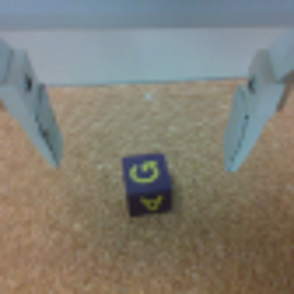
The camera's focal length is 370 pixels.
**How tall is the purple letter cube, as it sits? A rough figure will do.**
Approx. 4 cm.

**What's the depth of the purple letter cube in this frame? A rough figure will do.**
Approx. 27 cm.

